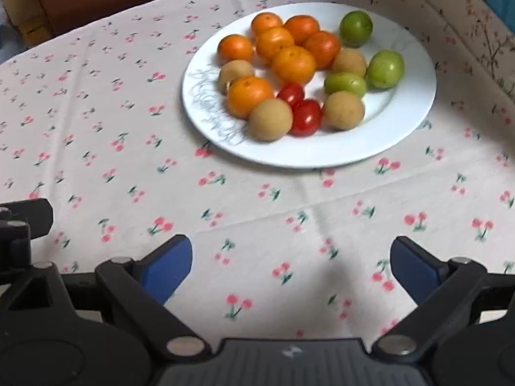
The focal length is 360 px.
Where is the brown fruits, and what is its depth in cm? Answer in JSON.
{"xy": [270, 120], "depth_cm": 22.9}
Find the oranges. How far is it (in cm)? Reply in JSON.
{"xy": [293, 65], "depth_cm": 26.4}
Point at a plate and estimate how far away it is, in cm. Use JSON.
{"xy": [393, 131], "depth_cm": 23.9}
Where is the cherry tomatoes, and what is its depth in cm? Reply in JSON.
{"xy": [306, 117], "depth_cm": 24.1}
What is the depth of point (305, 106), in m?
0.245
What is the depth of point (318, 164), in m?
0.226
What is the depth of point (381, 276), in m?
0.189
